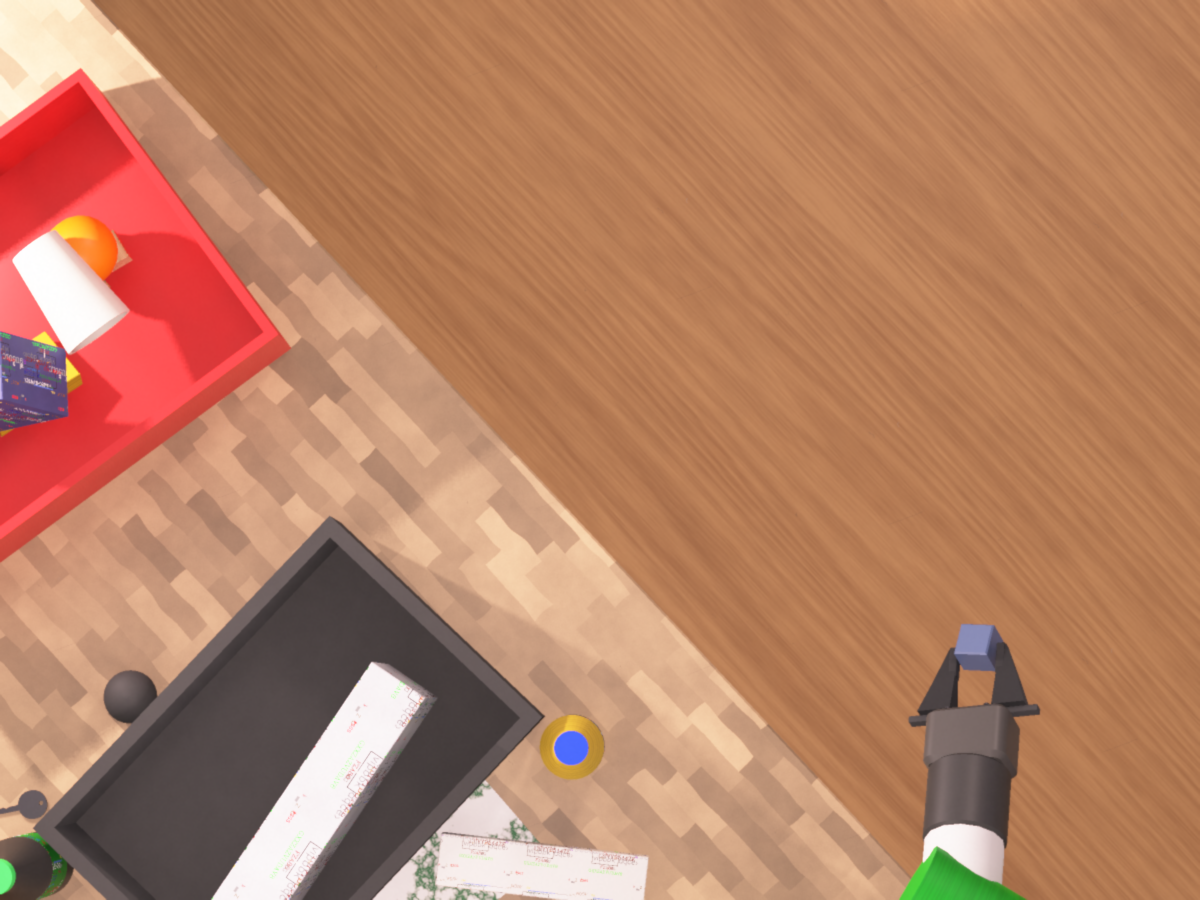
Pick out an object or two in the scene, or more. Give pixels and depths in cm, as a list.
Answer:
- cup (68, 291): 296.0 cm
- block (977, 647): 282.6 cm

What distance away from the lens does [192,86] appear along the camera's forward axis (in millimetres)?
3900

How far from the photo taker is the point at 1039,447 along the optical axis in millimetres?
3862

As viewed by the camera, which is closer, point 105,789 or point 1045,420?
point 105,789

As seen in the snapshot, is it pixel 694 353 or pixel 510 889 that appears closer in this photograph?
pixel 510 889

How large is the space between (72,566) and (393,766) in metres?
0.35

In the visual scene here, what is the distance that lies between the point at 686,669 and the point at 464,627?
0.21 meters

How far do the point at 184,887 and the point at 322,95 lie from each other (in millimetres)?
1167

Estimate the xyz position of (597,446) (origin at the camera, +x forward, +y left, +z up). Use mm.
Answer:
(3866, 3, 4)

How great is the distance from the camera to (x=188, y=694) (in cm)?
301.3

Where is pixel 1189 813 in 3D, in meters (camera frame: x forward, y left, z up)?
(3.830, -0.675, -0.416)

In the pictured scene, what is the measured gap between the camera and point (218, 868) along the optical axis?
306.5cm

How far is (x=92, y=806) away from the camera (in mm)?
3070

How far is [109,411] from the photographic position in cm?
309.7

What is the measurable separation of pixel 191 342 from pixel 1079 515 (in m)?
1.21

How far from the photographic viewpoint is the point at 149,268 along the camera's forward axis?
3106 mm

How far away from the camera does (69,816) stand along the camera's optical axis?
298.5 cm
